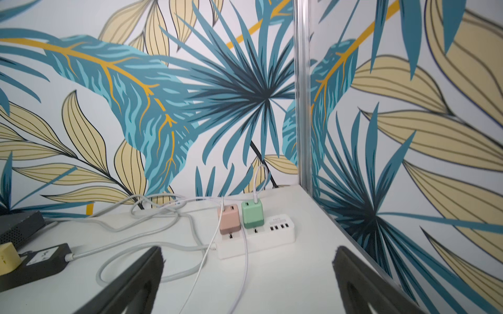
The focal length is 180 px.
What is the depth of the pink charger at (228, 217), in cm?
34.6
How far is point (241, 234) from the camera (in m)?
0.345
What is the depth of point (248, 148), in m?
0.574
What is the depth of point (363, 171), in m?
0.349
